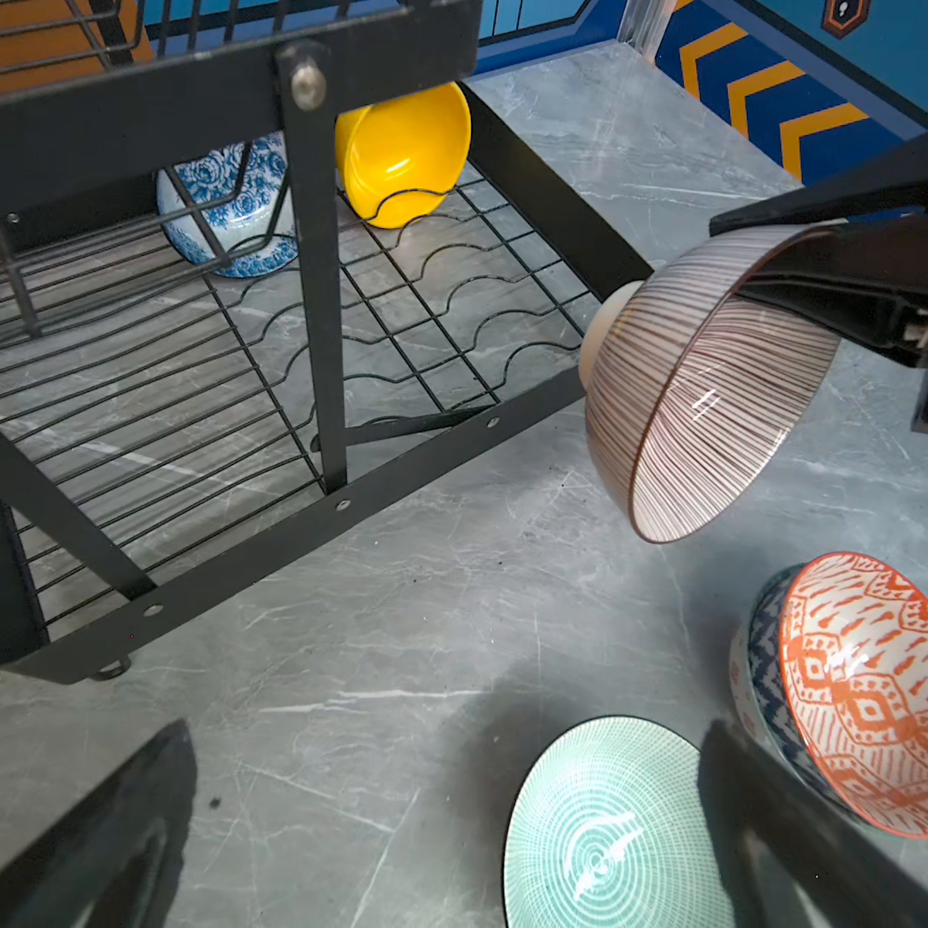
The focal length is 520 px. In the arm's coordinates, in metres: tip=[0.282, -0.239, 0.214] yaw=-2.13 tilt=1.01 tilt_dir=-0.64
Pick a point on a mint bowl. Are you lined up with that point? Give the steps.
Mint bowl: pixel (603, 828)
Going straight down, the gripper lands at: (398, 775)
Error right in the picture ≈ 0.100 m
Error up in the picture ≈ -0.022 m
Picture right, in the arm's axes = (cos(yaw), sin(yaw)) = (cos(-2.13), sin(-2.13)) = (-0.531, -0.848)
Picture up, in the arm's axes = (-sin(yaw), cos(yaw)) = (0.848, -0.531)
Move = error right × picture right + error up × picture up = 0.100 × (-0.531, -0.848) + (-0.022) × (0.848, -0.531) = (-0.072, -0.073) m
New position = tip + move = (0.282, -0.239) + (-0.072, -0.073) = (0.210, -0.312) m
Length of the move = √((-0.072)² + (-0.073)²) = 0.103 m
Lined up (within 0.02 m)? 0.103 ≥ 0.02, so no
